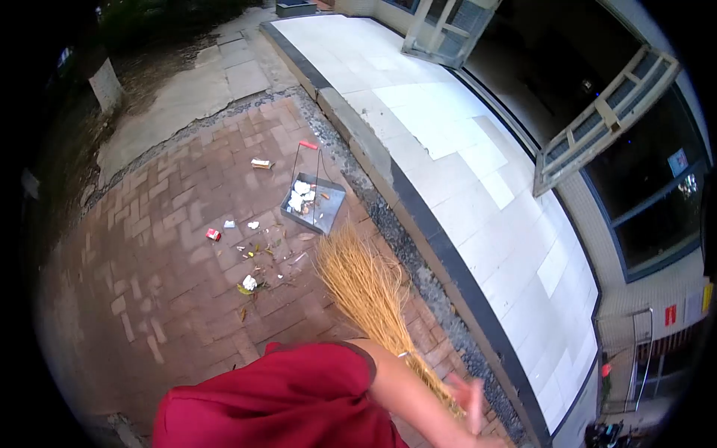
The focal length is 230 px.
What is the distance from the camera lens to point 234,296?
3.510ft

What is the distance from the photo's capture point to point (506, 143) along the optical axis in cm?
190.8

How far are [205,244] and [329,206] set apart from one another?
2.709 ft

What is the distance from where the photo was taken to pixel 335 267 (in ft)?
2.649

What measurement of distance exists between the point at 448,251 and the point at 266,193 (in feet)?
3.877

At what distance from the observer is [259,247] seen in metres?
1.216

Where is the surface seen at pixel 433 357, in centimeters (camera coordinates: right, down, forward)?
(38.7, 81.6, 119.2)

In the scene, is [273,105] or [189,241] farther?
[273,105]

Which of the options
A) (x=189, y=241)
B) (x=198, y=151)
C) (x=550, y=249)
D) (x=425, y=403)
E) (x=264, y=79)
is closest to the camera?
(x=425, y=403)

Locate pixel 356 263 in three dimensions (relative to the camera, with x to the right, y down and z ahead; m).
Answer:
(-0.045, 0.140, 0.796)

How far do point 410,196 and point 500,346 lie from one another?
1177 millimetres

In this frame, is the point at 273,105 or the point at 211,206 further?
the point at 273,105

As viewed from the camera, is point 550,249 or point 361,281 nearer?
point 361,281

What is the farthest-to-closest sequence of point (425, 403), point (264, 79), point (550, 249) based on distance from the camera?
point (264, 79) > point (550, 249) > point (425, 403)

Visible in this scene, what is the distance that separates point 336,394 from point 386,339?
0.333 m

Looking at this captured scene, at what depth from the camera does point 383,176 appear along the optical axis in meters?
1.437

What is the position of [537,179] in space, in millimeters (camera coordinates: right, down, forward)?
(1656, -438, 1793)

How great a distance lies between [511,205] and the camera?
1.644 meters

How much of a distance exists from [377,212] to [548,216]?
68.11 inches

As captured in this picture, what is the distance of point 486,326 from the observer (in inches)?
47.20

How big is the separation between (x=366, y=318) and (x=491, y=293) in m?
1.074

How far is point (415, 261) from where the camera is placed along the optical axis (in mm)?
1406

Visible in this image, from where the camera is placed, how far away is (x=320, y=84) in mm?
1641
